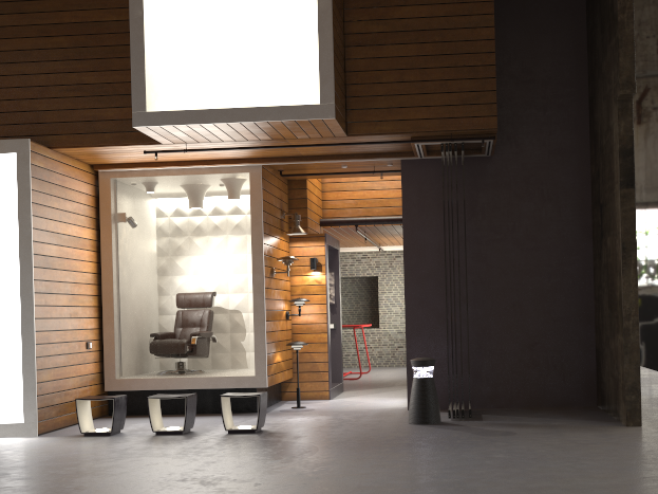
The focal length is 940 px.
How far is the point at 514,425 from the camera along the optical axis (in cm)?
927

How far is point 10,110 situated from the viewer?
10618mm

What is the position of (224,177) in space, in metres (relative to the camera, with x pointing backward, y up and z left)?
(-11.81, 0.86, 1.29)

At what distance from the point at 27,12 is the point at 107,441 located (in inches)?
189

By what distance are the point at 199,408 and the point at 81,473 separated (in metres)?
4.30

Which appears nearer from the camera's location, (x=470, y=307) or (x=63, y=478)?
(x=63, y=478)

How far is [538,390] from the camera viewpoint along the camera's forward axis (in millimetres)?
10948

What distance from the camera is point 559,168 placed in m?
11.1

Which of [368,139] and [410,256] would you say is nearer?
[368,139]

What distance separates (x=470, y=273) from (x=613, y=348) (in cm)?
216

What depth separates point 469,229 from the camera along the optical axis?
36.7ft

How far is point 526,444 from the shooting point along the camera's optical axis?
7913 mm

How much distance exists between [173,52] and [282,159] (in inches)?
69.5

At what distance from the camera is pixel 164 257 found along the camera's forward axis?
1332 centimetres

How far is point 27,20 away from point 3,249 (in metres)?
2.56

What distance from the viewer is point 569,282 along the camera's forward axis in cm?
1098

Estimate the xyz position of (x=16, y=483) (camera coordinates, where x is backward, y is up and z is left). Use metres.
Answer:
(-6.92, -1.73, 2.28)

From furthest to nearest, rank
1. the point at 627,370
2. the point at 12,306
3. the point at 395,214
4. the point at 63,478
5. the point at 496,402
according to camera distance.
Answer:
the point at 395,214 > the point at 496,402 > the point at 12,306 > the point at 627,370 > the point at 63,478

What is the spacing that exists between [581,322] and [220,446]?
15.6 feet

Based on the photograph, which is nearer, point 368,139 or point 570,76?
point 368,139

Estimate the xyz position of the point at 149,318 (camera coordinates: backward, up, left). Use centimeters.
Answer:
(-1287, -98, 243)

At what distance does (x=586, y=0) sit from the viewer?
1112 centimetres

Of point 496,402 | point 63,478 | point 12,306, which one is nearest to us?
point 63,478
